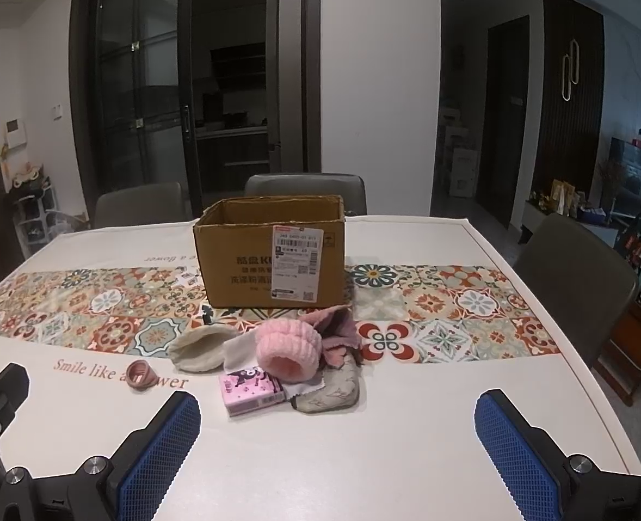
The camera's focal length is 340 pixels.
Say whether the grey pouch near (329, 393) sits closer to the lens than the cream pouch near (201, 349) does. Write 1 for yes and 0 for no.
1

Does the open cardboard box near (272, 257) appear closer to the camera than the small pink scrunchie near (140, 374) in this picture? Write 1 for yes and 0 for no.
0

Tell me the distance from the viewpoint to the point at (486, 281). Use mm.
~605 mm

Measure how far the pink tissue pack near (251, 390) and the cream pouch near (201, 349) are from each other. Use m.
~0.102 m

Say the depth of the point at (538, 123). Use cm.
~209.6 cm

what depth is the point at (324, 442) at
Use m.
~0.321 m

